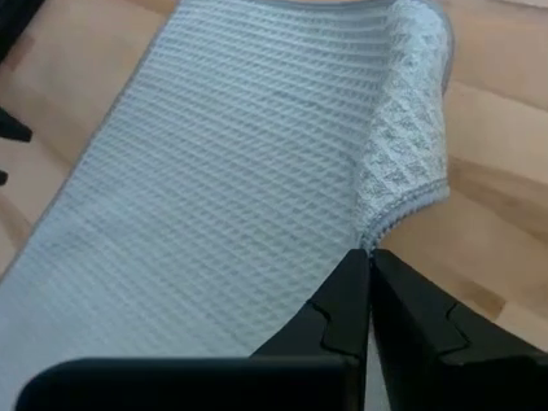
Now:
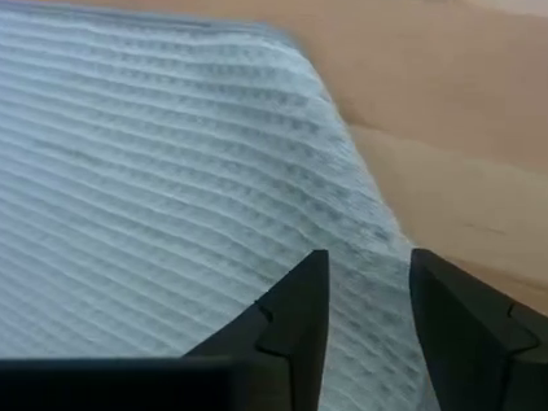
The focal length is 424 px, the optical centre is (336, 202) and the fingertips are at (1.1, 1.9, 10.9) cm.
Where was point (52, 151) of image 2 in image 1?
[288, 100]
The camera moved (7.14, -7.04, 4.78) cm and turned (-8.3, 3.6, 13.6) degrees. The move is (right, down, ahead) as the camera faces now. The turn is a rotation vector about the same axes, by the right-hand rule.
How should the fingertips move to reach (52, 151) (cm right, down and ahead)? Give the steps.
Same point in image 1: (288, 100)
Lens distortion: small
Corrected for the turn = (288, 100) rotated by (8.3, -3.6, -13.6) degrees = (227, 50)
Disparity in x = 227 - 52 = 175 px
Pixels from centre = 227 - 336 = -109 px
Depth = (focal length * move right - pixels from centre * move ahead) / disparity = (424 * 7.14 - (-109) * 4.78) / 175 = (3027.36 - (-521.02)) / 175 = 3548.38 / 175 = 20.3 cm
Right of the camera ~ -13.8 cm
Down from the camera ~ -2.5 cm
From the fingertips = (right, down, depth) - fingertips = (-13.8, -2.5, 20.3) - (1.1, 1.9, 10.9) = (-14.9, -4.4, 9.4) cm
If I closed now, would that point be between the fingertips? no
